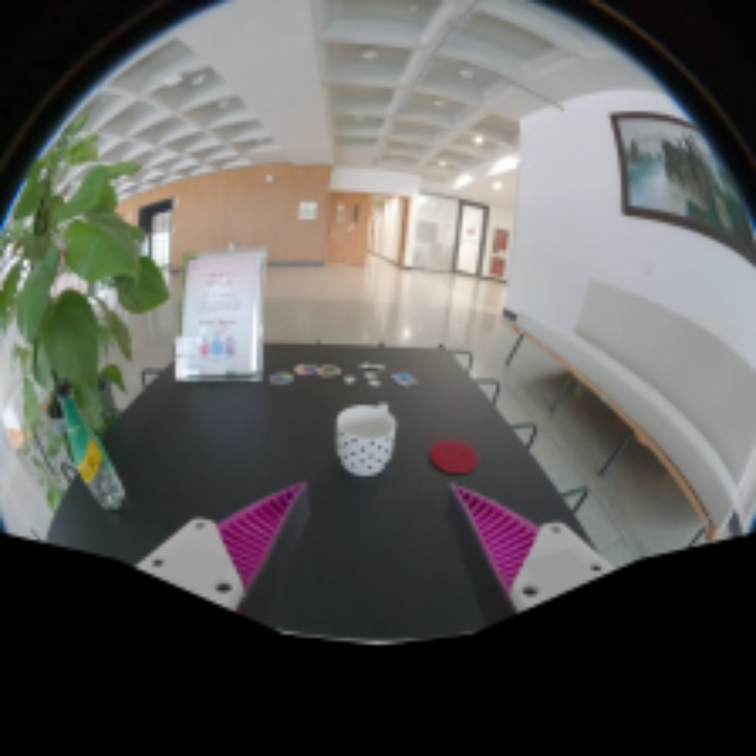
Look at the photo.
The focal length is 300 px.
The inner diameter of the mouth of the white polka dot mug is 82 millimetres.
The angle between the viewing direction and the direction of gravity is 65 degrees.
